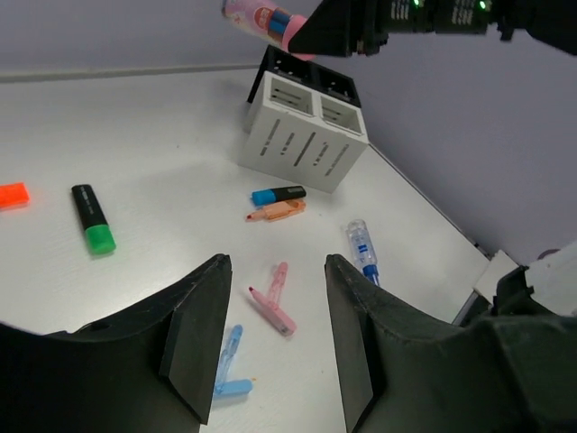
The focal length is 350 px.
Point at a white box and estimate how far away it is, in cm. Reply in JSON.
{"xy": [307, 139], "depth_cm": 57.0}
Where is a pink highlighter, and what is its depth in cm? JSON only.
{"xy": [261, 18], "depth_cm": 40.4}
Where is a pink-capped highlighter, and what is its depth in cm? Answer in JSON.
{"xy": [271, 310], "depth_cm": 44.1}
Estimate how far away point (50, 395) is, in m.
0.04
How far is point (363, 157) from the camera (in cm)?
80.7
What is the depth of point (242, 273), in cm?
47.8
